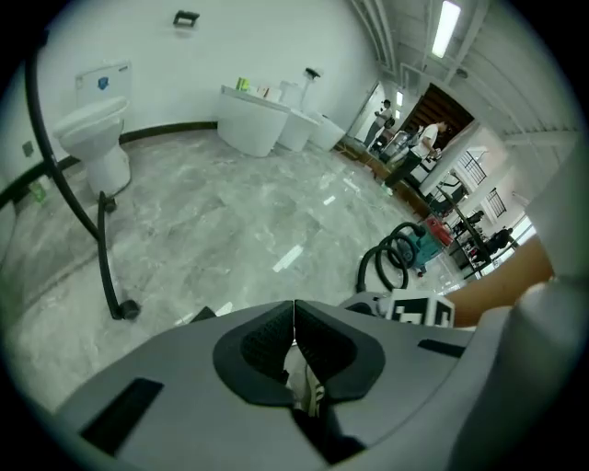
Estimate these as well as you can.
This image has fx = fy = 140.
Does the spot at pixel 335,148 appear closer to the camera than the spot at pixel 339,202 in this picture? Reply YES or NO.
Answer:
NO
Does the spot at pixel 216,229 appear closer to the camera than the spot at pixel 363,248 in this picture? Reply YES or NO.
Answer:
YES
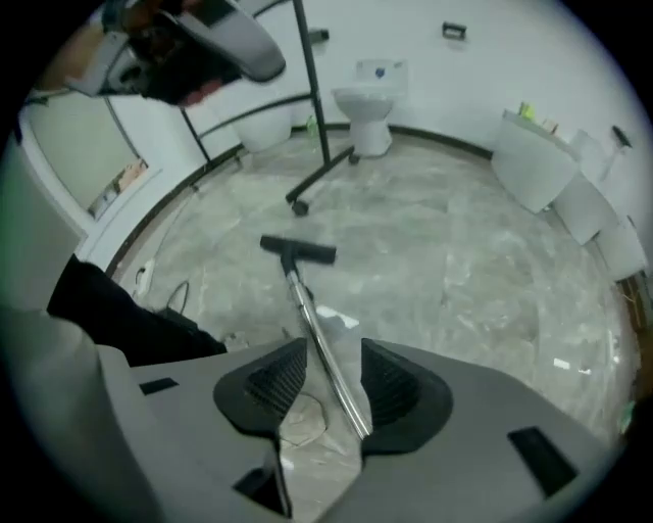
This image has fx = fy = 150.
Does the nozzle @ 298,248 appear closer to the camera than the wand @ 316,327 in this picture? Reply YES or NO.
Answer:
NO
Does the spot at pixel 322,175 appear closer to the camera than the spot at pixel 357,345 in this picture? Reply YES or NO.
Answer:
NO
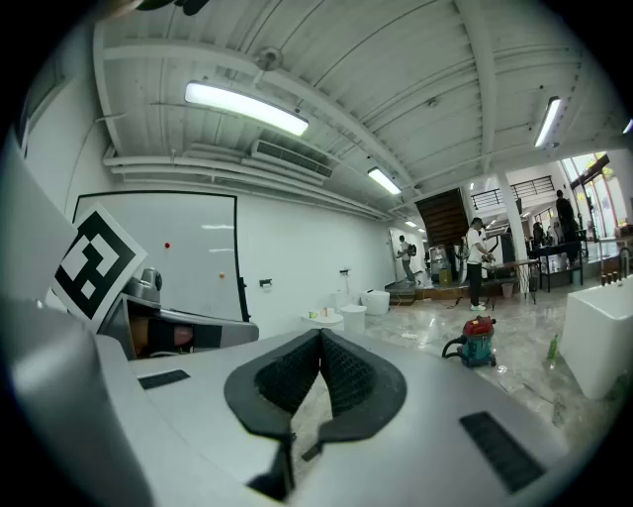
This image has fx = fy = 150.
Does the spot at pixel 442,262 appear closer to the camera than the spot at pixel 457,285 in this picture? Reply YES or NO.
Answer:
NO
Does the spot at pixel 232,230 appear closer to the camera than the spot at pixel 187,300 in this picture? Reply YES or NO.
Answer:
NO
